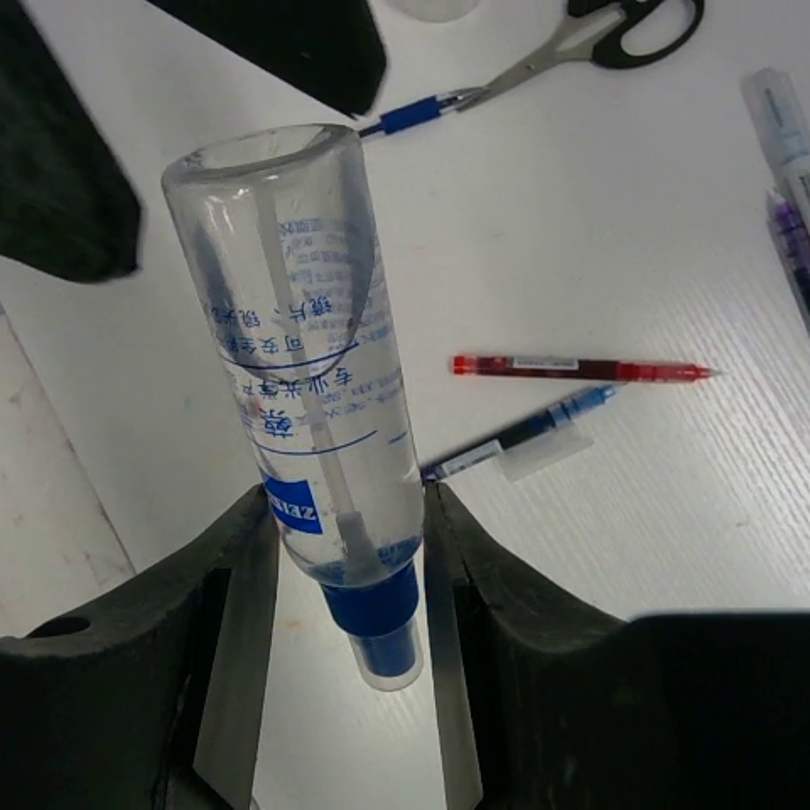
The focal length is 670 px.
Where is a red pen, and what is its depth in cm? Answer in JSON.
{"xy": [464, 363], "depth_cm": 32.1}
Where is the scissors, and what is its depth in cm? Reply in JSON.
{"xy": [603, 49], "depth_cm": 30.8}
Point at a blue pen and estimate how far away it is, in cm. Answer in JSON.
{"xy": [554, 417], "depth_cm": 31.3}
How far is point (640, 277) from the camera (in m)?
0.308
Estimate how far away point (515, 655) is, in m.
0.053
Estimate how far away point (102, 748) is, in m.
0.057
